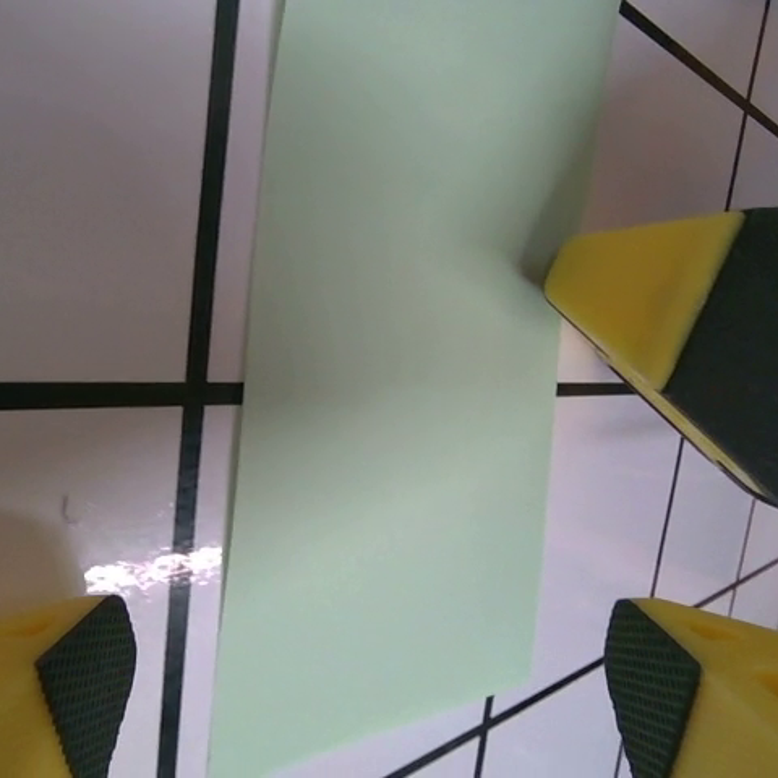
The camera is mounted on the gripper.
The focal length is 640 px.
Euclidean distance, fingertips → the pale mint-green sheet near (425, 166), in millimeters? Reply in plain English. The separation between the fingertips and the pale mint-green sheet measures 88 millimetres.
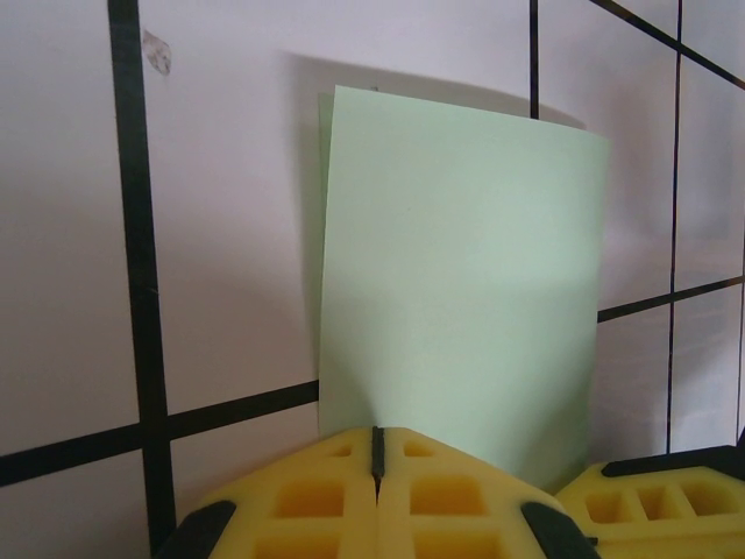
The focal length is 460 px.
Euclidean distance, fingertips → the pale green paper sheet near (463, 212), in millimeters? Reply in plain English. The separation between the fingertips and the pale green paper sheet near (463, 212) measures 56 millimetres.
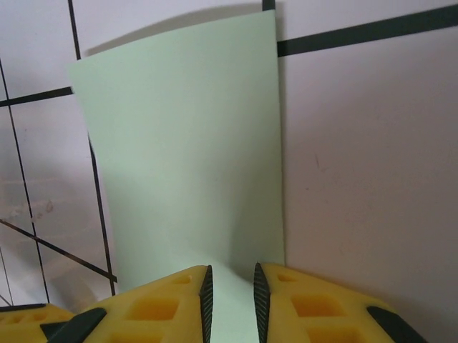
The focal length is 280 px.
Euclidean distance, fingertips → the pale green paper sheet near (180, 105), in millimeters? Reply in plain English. The separation between the fingertips and the pale green paper sheet measures 63 millimetres.
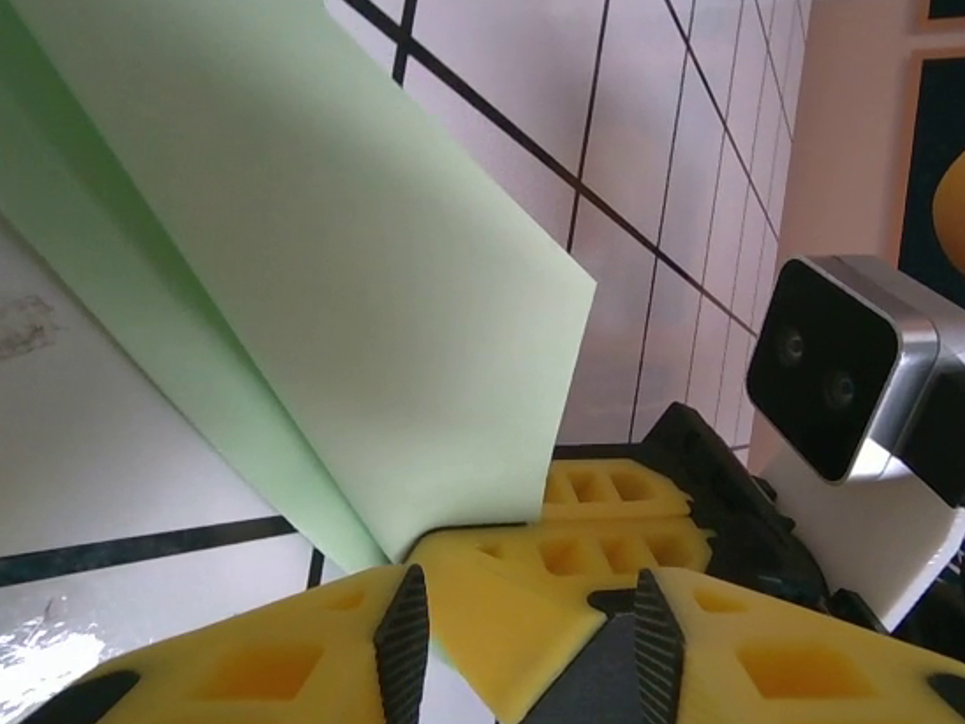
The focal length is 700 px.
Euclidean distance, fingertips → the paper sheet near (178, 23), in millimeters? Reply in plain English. The separation between the fingertips and the paper sheet near (178, 23) measures 92 millimetres.
